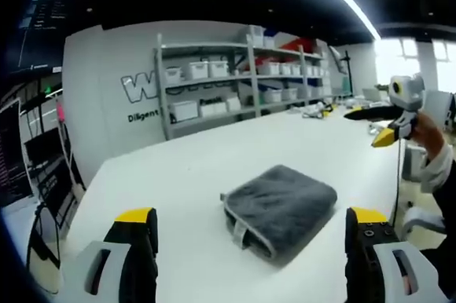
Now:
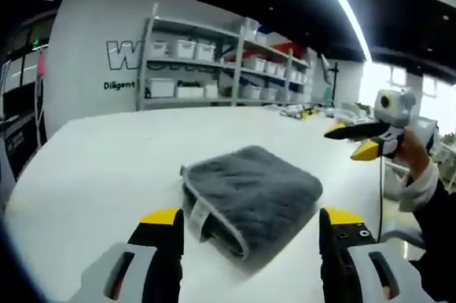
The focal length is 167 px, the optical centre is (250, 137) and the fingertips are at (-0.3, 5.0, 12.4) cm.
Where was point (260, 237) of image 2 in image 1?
[283, 242]
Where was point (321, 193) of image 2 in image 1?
[336, 199]
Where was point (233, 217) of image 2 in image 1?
[262, 230]
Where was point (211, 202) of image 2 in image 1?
[246, 221]
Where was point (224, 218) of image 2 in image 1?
[256, 231]
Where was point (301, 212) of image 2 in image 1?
[317, 219]
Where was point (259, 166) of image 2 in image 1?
[283, 184]
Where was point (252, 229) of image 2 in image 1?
[276, 237]
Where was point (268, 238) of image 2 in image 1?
[289, 243]
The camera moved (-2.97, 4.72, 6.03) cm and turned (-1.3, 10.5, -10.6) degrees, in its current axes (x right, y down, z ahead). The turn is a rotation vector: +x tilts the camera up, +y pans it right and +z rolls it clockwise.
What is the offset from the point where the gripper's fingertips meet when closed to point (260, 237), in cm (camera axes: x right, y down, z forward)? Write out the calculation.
In image 1: (283, 242)
Lens distortion: large, but it mostly cancels out here
With the camera's turn undone = (283, 242) rotated by (1.3, -10.5, 10.6) degrees = (233, 237)
Disparity in x = 233 - 260 = -27 px
Pixels from centre = 233 - 250 = -17 px
Depth = (focal length * move right - pixels from centre * move ahead) / disparity = (167 * (-2.97) - (-17) * 6.03) / (-27) = (-495.99 - (-102.51)) / (-27) = -393.48 / (-27) = 14.6 cm
Right of the camera: about 1.0 cm
Down from the camera: about 10.1 cm
Offset = (right, down, depth) - fingertips = (1.0, 10.1, 14.6) - (-0.3, 5.0, 12.4) = (1.3, 5.1, 2.2) cm
Would closing now pinch that exact spot? no
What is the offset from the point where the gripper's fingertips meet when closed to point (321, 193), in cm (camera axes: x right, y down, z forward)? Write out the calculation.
In image 1: (336, 199)
Lens distortion: too large to triangulate
Depth by eye: about 25.9 cm
Right of the camera: about 12.2 cm
Down from the camera: about 9.8 cm
Offset = (right, down, depth) - fingertips = (12.2, 9.8, 25.9) - (-0.3, 5.0, 12.4) = (12.5, 4.8, 13.5) cm
Would closing now pinch that exact spot? no
